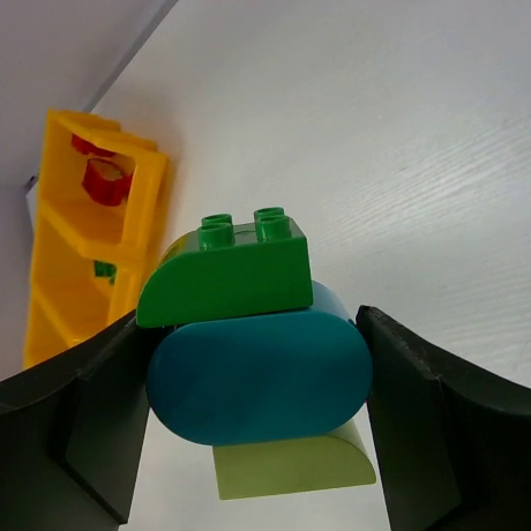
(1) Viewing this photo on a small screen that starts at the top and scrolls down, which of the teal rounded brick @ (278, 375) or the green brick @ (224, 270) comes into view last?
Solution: the teal rounded brick
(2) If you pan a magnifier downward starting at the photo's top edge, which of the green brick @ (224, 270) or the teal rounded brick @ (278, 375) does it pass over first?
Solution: the green brick
